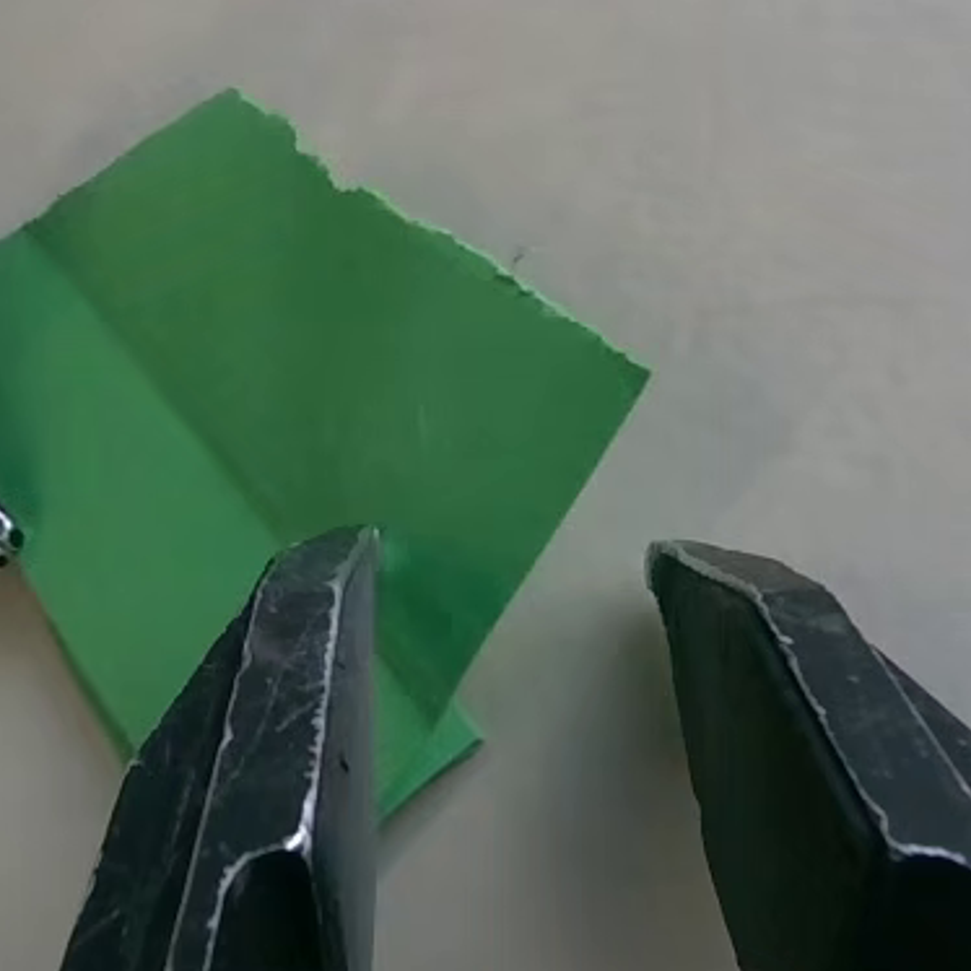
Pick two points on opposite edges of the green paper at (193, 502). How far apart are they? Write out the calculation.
Real size ~ 7.5 cm
Opposite edges: (78, 673), (392, 208)
Size in the image = sqrt((392 - 78)**2 + (673 - 208)**2) = 561 px
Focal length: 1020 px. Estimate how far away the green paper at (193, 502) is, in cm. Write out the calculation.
Depth = focal length * real size / size in the image = 1020 * 7.5 / 561 = 13.6 cm
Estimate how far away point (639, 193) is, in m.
0.129
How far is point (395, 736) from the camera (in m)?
0.110
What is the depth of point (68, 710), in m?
0.137
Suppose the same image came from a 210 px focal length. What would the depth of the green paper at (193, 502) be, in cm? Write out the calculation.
Depth = focal length * real size / size in the image = 210 * 7.5 / 561 = 2.8 cm
